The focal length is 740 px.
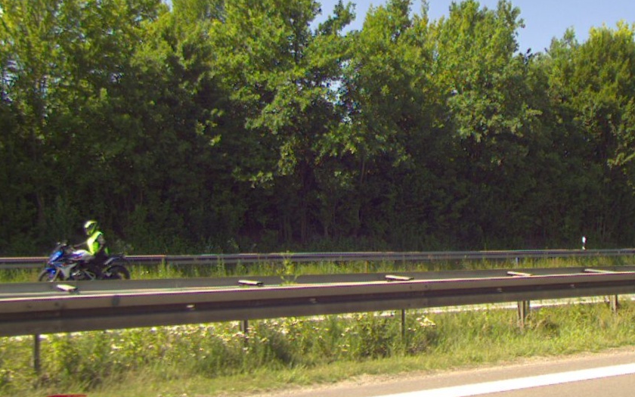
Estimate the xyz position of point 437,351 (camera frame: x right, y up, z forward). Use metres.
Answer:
(1.31, -1.60, 8.05)

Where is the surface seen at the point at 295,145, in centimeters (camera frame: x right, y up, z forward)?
(-97, 236, 3446)

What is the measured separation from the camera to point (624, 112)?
39727mm

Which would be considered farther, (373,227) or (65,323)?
(373,227)

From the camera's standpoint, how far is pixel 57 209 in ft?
91.3

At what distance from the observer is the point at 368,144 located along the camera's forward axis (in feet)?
101

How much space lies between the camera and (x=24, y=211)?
27.9 metres

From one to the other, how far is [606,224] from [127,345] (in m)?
39.8

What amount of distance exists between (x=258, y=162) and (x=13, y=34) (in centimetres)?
1037

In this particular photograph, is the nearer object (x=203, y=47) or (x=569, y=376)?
(x=569, y=376)

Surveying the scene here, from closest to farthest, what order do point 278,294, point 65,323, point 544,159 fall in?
point 65,323 < point 278,294 < point 544,159

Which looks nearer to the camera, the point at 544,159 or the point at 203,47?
the point at 203,47

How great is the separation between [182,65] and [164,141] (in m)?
3.12

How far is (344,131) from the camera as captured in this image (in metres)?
29.7

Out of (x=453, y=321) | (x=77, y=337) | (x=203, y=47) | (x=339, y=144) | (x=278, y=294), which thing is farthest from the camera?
(x=339, y=144)

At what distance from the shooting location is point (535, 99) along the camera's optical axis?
37.2 metres

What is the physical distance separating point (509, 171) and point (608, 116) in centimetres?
669

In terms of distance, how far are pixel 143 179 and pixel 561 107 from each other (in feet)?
74.4

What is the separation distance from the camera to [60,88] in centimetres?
2720

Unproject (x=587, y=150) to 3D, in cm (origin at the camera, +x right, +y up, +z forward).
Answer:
(1577, 268, 4283)

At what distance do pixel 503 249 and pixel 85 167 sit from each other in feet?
59.1

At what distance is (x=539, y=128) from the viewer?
36371 mm

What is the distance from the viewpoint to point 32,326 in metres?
6.30
